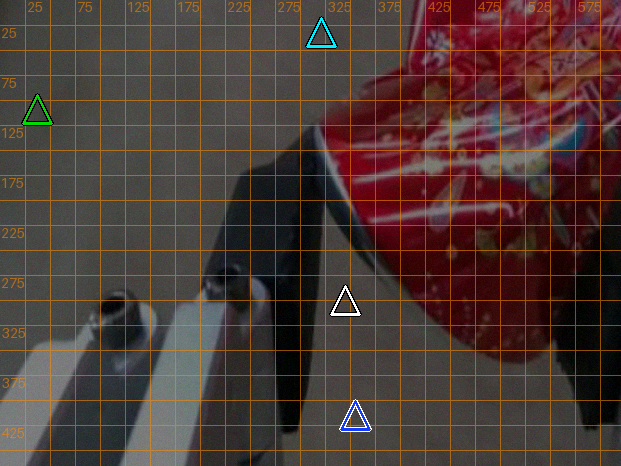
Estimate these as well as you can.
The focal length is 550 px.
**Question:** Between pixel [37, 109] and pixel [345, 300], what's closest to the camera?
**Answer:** pixel [345, 300]

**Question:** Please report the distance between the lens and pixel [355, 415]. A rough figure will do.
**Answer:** 31 centimetres

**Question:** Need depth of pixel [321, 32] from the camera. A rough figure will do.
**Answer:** 41 centimetres

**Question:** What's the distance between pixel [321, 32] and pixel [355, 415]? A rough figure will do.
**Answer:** 21 centimetres

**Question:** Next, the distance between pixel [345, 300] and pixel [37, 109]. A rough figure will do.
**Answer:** 93 centimetres

